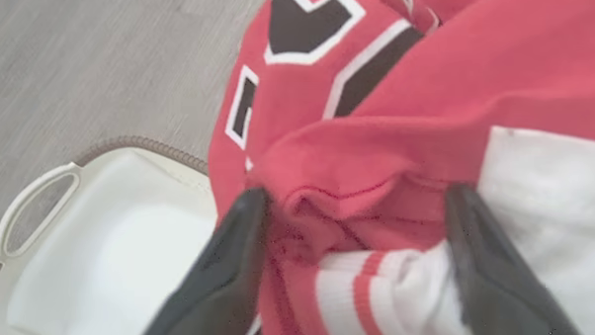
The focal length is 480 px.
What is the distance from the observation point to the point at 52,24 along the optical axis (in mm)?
884

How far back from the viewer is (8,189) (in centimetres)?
74.7

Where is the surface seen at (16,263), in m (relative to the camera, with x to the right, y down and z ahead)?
(-0.280, 0.096, 0.516)

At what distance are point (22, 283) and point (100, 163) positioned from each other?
0.459ft

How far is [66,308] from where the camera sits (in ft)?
1.75

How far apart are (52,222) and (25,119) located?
33.7 cm

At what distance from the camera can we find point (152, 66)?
0.77 m

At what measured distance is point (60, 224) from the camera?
0.54 m

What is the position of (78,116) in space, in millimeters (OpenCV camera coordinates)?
(-329, -78, 771)

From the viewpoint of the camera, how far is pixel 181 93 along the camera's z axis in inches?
28.84

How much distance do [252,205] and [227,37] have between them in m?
0.70

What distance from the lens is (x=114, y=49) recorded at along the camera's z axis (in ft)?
2.67

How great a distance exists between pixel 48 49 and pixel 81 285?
0.49m

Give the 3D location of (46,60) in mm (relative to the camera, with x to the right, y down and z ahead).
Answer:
(-413, -178, 846)

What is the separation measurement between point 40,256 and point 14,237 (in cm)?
3.1

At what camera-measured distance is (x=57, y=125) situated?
2.541ft

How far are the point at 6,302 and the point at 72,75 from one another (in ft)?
1.39

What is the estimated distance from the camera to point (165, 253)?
0.53 metres
